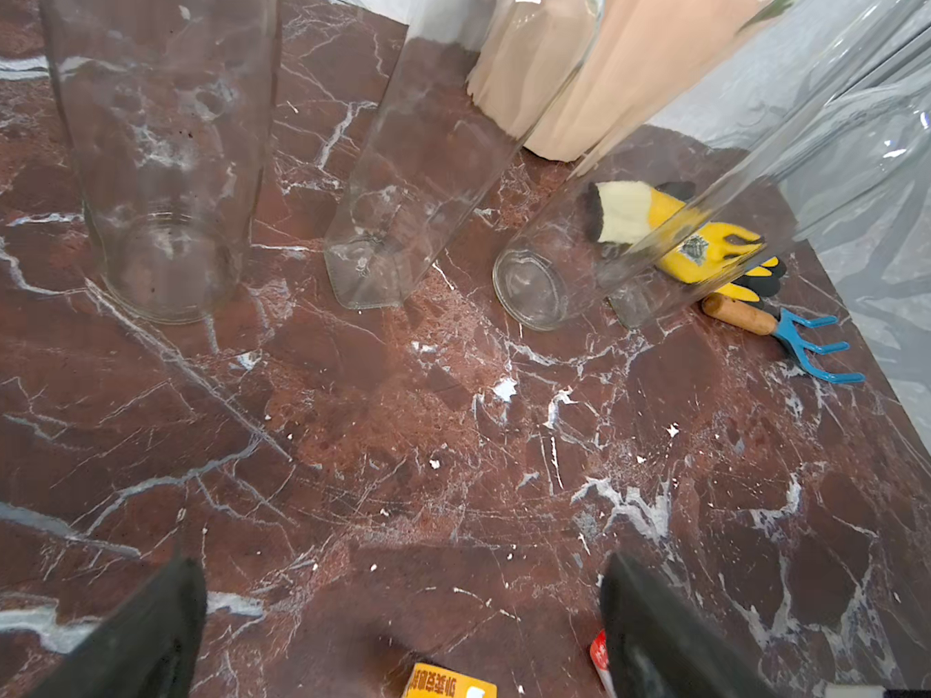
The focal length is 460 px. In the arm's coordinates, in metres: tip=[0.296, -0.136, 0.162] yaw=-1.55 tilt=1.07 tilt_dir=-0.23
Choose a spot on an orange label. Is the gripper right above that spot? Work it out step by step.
Orange label: pixel (445, 696)
Going straight down, the gripper lands at: (266, 601)
Error right in the picture ≈ 0.091 m
Error up in the picture ≈ -0.037 m
Picture right, in the arm's axes = (cos(yaw), sin(yaw)) = (cos(-1.55), sin(-1.55)) = (0.021, -1.000)
Picture up, in the arm's axes = (-sin(yaw), cos(yaw)) = (1.000, 0.021)
Move = error right · picture right + error up · picture up = 0.091 · (0.021, -1.000) + (-0.037) · (1.000, 0.021) = (-0.035, -0.092) m
New position = tip + move = (0.296, -0.136) + (-0.035, -0.092) = (0.261, -0.228) m
Length of the move = √((-0.035)² + (-0.092)²) = 0.098 m
Lined up (within 0.02 m)? 0.098 ≥ 0.02, so no
